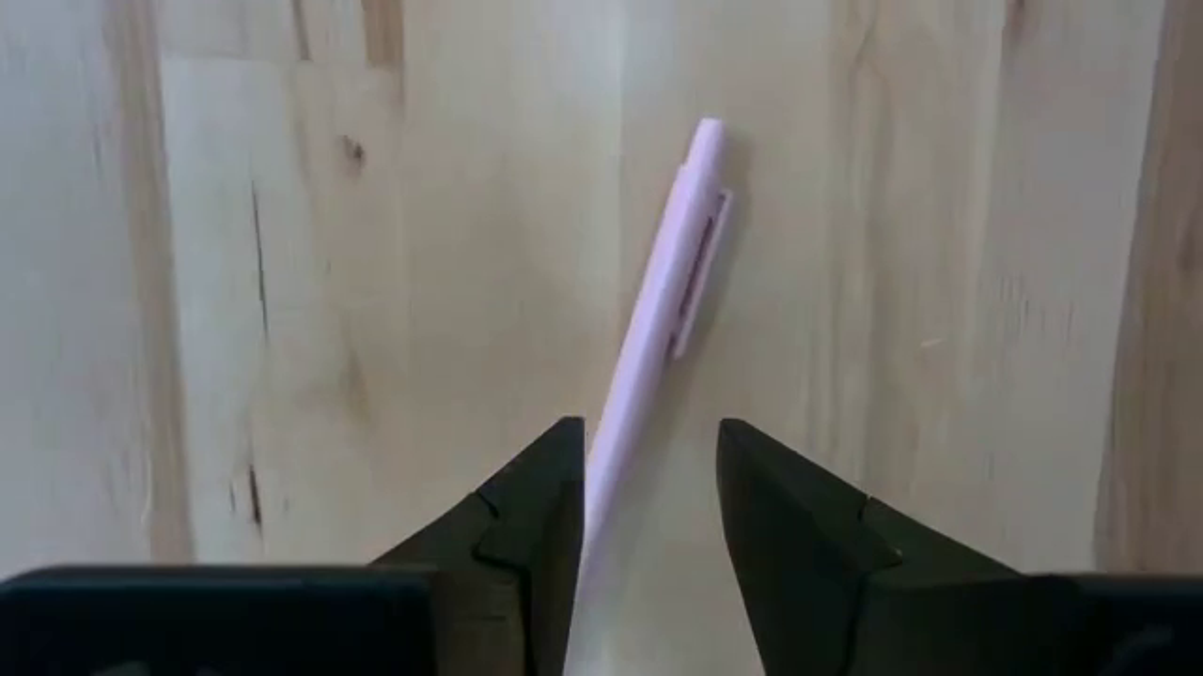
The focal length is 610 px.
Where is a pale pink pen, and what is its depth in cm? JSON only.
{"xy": [696, 218], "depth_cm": 12.6}
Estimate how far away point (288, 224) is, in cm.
11.6
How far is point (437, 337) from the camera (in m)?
0.12
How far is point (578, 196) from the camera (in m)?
0.12
